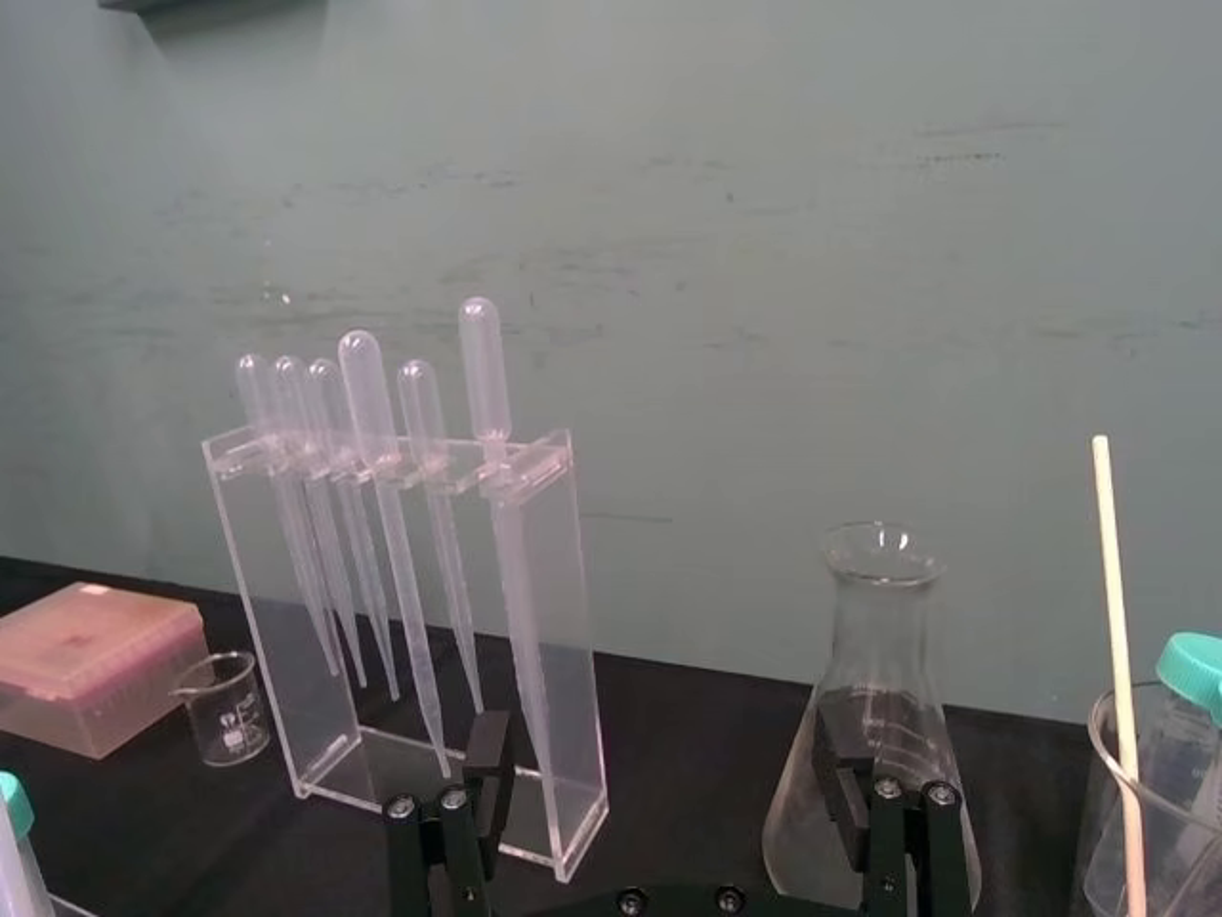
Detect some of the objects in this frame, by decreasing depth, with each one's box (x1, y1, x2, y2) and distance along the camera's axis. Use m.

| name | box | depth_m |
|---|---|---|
| pink plastic box | [0, 583, 208, 758] | 0.408 |
| small glass beaker | [170, 651, 269, 766] | 0.394 |
| clear acrylic rack | [202, 357, 607, 883] | 0.345 |
| plastic transfer pipette | [273, 355, 367, 688] | 0.314 |
| plastic transfer pipette | [237, 353, 340, 676] | 0.311 |
| plastic transfer pipette | [307, 359, 401, 701] | 0.293 |
| plastic transfer pipette | [338, 331, 451, 778] | 0.279 |
| plastic transfer pipette | [397, 359, 485, 713] | 0.273 |
| plastic transfer pipette | [460, 298, 552, 774] | 0.261 |
| glass erlenmeyer flask | [762, 522, 962, 909] | 0.260 |

